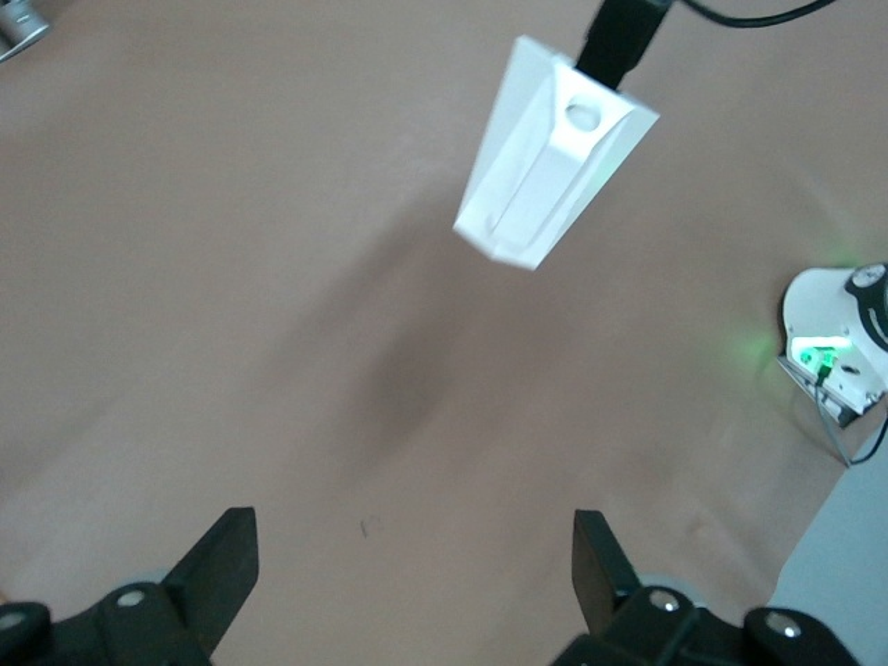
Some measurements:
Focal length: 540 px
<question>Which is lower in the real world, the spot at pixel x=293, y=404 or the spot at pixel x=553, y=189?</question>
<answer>the spot at pixel x=293, y=404</answer>
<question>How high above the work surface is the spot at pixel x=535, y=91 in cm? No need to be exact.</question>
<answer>roughly 35 cm</answer>
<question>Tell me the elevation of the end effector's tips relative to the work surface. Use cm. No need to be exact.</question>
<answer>roughly 48 cm</answer>
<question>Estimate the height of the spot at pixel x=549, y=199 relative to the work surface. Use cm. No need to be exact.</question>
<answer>roughly 33 cm</answer>
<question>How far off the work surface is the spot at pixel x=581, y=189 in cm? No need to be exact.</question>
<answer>roughly 35 cm</answer>
